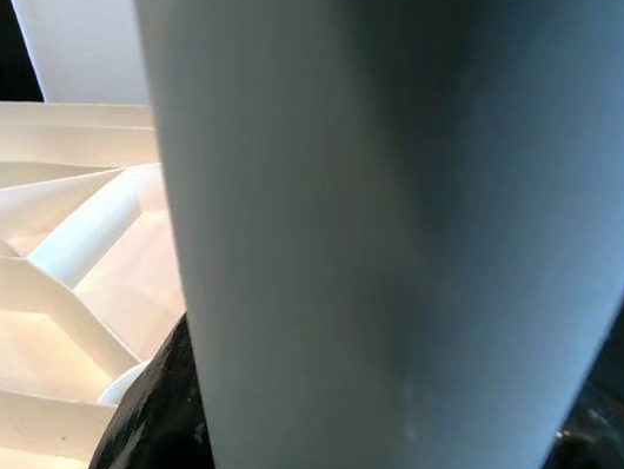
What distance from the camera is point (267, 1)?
3.8cm

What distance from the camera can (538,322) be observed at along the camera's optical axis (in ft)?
0.181

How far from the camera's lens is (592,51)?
0.137 ft

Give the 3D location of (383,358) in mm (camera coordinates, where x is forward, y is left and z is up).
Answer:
(54, -8, -14)

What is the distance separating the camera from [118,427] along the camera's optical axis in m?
0.061

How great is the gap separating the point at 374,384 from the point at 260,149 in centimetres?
3.1

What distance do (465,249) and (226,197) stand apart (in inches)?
0.96

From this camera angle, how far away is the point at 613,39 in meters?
0.042

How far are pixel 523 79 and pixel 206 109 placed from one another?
0.029m

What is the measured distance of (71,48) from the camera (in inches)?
17.24

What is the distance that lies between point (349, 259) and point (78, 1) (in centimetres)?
47.8

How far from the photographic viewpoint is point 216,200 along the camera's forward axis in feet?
0.157

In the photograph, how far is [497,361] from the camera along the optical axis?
2.18 inches

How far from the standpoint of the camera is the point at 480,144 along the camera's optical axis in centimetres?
4.3

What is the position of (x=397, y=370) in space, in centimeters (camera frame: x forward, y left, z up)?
(5.5, -1.0, -1.6)

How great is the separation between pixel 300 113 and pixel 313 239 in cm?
1.3

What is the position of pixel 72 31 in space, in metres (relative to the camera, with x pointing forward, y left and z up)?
(0.431, 0.220, 0.186)

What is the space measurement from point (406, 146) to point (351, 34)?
0.035 ft
